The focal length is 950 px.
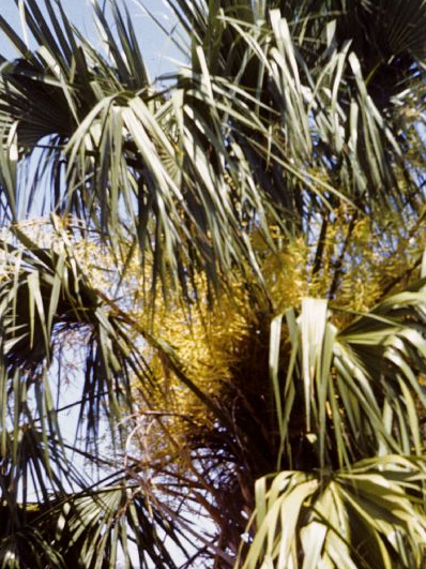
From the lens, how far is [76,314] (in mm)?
4381

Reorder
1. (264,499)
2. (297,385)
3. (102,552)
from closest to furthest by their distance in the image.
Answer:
(264,499), (297,385), (102,552)

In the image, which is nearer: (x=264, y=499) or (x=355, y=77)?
(x=264, y=499)

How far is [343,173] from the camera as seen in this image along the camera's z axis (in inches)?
179

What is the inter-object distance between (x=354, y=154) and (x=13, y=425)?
192 centimetres

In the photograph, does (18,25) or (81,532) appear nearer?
(18,25)

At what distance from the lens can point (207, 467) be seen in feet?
15.8

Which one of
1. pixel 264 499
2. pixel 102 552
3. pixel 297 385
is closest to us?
pixel 264 499

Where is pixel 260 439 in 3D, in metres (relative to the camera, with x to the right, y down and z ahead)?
(0.23, 0.77, 4.66)

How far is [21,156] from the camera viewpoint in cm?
455

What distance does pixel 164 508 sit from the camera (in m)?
4.70

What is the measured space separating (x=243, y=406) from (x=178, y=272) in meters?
0.83

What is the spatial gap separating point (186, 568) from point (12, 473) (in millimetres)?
1202

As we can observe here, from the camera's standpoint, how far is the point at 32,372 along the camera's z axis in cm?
419

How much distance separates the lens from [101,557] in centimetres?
532

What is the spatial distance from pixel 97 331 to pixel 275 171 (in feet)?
3.77

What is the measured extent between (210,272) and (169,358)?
24.3 inches

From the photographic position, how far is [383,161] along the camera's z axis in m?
4.39

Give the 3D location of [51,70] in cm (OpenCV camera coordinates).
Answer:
(-71, -94, 429)

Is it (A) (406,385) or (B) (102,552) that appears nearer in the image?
(A) (406,385)

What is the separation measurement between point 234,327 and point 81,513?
172 centimetres

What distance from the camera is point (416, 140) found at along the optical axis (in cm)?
480

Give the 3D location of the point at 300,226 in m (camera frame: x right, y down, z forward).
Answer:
(0.42, -0.28, 4.57)
